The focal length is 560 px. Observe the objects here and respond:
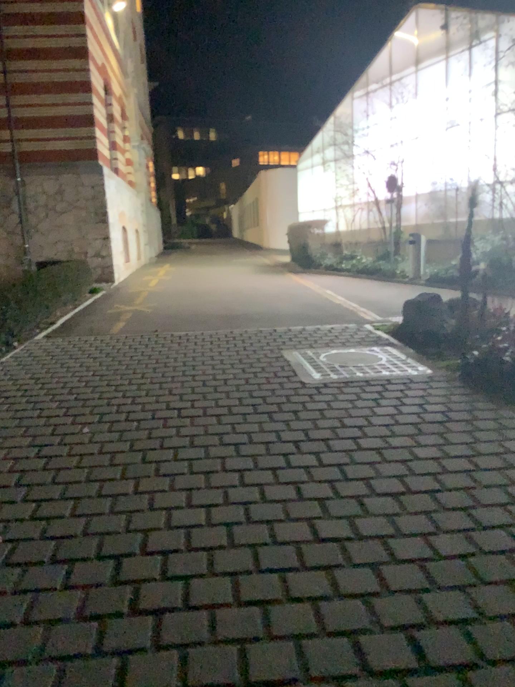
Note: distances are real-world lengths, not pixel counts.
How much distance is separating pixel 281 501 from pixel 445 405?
2.00 meters

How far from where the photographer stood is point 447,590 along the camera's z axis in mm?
2219

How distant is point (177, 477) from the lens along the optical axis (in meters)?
3.25

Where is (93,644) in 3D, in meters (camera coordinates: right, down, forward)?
(-0.57, 1.08, 1.97)

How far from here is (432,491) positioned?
3021 millimetres

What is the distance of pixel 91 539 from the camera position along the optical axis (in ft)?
8.64

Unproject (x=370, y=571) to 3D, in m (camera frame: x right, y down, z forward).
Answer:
(0.47, 0.98, 2.35)

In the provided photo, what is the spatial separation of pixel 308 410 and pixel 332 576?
2078 millimetres

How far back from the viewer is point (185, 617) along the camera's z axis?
82.2 inches

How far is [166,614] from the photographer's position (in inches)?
82.9

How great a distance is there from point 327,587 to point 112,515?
1179 mm

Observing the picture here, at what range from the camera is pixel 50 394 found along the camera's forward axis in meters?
4.90

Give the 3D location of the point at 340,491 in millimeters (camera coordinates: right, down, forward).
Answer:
(459, 844, 3059)

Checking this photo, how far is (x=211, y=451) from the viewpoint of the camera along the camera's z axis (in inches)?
143

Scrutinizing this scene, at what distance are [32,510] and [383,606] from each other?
1.84 m

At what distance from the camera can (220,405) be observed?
452 cm

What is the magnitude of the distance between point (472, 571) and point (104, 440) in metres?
2.47
